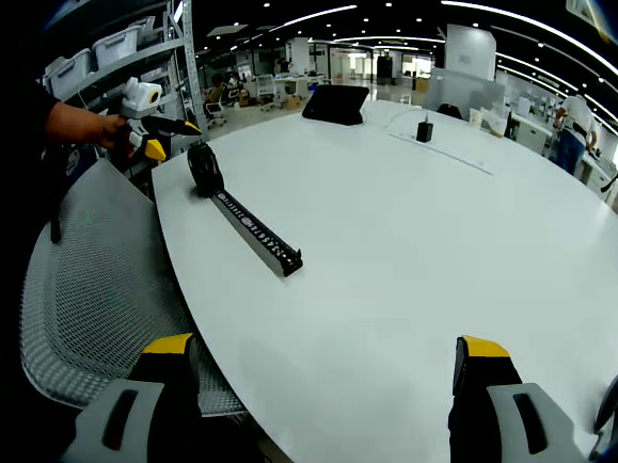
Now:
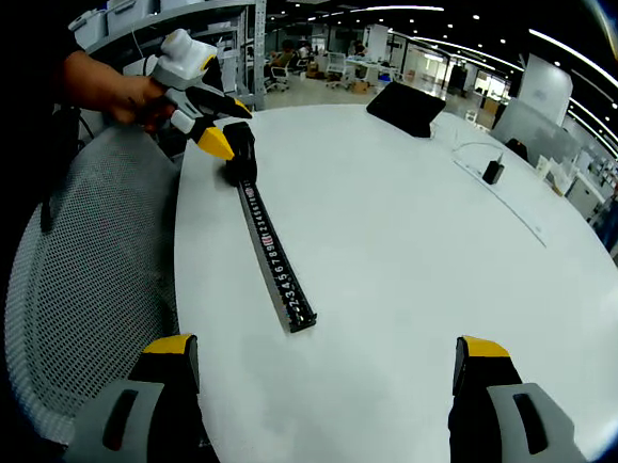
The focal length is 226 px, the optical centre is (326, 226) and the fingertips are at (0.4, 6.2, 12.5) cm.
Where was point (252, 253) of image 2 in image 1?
[239, 239]
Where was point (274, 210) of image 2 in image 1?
[247, 204]
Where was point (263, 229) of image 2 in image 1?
[241, 216]
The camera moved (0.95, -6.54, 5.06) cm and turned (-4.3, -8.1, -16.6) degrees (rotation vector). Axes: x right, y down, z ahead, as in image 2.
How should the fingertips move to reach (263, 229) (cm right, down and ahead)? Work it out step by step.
Match in image 1: (241, 216)
Lens distortion: small
Without the rotation = (241, 216) rotated by (4.3, 8.1, 16.6) degrees = (283, 181)
Disparity in y = 181 - 229 = -48 px
Pixels from centre = 181 - 226 = -45 px
Depth = (focal length * move down - pixels from centre * move ahead) / disparity = (226 * (-6.54) - (-45) * 5.06) / (-48) = (-1478.04 - (-227.7)) / (-48) = -1250.34 / (-48) = 26.0 cm
Right of the camera ~ -7.5 cm
Down from the camera ~ 0.4 cm
Offset = (right, down, depth) - fingertips = (-7.5, 0.4, 26.0) - (0.4, 6.2, 12.5) = (-7.9, -5.8, 13.5) cm
Between the fingers? no
